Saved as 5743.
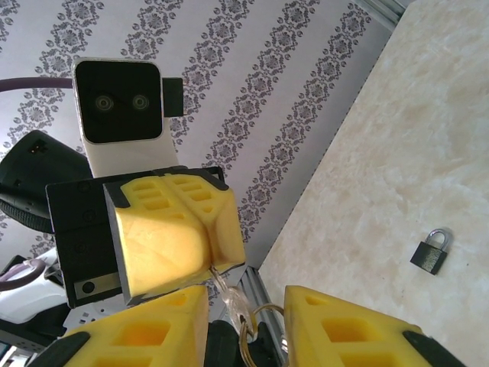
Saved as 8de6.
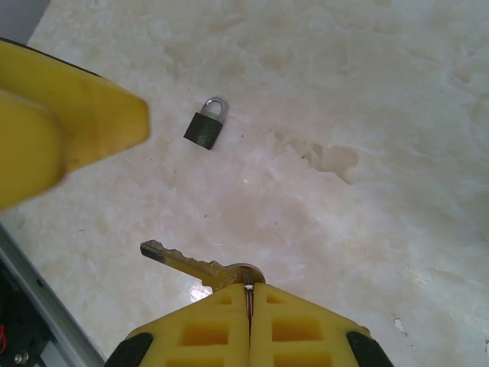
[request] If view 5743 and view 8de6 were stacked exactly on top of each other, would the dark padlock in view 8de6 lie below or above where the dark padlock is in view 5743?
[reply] above
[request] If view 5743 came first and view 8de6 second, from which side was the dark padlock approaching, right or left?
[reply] right
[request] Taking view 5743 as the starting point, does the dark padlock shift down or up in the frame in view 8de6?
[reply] up
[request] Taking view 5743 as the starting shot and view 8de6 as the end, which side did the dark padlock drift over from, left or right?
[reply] right
